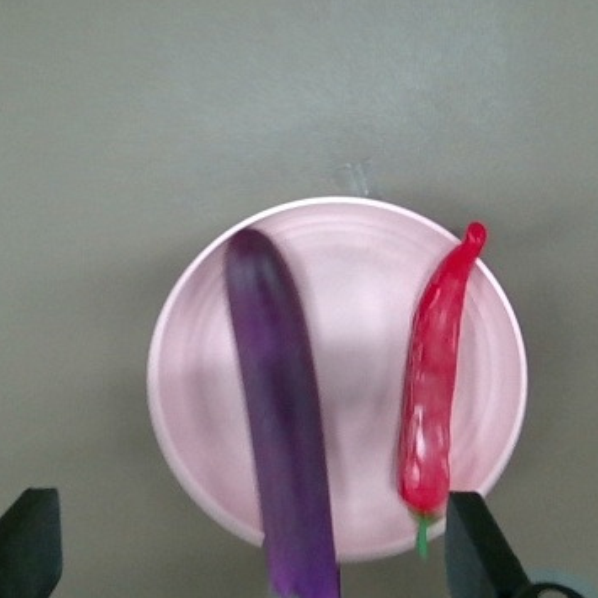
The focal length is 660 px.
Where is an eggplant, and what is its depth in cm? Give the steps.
Location: (283, 418)
Edges: (251, 447), (322, 436)
Size in the image = sqrt((322 - 251)^2 + (447 - 436)^2) = 72 px
Actual size ≈ 3.7 cm
Distance from the camera = focal length * actual size / size in the image = 660 * 3.7 / 72 = 33.9 cm
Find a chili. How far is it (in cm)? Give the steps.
Location: (433, 378)
Edges: (415, 513), (453, 250)
Size in the image = sqrt((453 - 415)^2 + (513 - 250)^2) = 266 px
Actual size ≈ 14.4 cm
Distance from the camera = focal length * actual size / size in the image = 660 * 14.4 / 266 = 35.7 cm
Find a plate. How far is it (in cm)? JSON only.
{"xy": [359, 319], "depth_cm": 35.3}
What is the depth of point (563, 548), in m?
0.375
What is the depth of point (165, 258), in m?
0.360
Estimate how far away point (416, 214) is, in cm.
35.1
